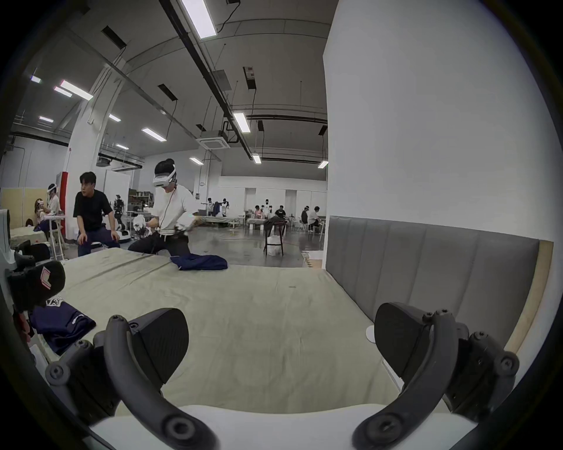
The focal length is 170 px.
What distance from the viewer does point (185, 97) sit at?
4437 mm

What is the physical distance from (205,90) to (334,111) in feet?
18.735

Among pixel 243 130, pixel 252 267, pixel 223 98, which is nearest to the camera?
pixel 252 267

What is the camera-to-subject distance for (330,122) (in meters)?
1.446

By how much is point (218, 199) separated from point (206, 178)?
4.672 feet

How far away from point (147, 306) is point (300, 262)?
2723mm

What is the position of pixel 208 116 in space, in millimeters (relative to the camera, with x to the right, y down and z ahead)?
(-3177, -4754, 5820)

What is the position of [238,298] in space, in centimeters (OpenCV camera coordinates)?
(-18.8, 31.9, 66.6)

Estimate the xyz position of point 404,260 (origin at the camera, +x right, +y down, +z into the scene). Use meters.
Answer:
(0.361, 0.102, 0.399)

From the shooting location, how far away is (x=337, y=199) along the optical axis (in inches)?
51.48

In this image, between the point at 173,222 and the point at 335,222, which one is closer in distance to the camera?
the point at 335,222

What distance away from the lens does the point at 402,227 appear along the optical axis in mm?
425

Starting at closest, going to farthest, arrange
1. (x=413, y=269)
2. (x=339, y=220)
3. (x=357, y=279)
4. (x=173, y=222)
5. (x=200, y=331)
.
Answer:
1. (x=413, y=269)
2. (x=200, y=331)
3. (x=357, y=279)
4. (x=339, y=220)
5. (x=173, y=222)

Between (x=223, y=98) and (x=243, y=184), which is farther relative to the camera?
(x=243, y=184)

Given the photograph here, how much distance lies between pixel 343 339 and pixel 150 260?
1264 millimetres

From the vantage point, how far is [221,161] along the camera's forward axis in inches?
301.87

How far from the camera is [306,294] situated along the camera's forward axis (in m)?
0.751

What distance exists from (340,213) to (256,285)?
0.809 metres

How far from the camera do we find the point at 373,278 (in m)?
0.547

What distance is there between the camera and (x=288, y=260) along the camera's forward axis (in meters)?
3.079

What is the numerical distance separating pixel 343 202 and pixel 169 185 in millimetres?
1474

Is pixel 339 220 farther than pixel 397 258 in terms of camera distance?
Yes

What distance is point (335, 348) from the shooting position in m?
0.389
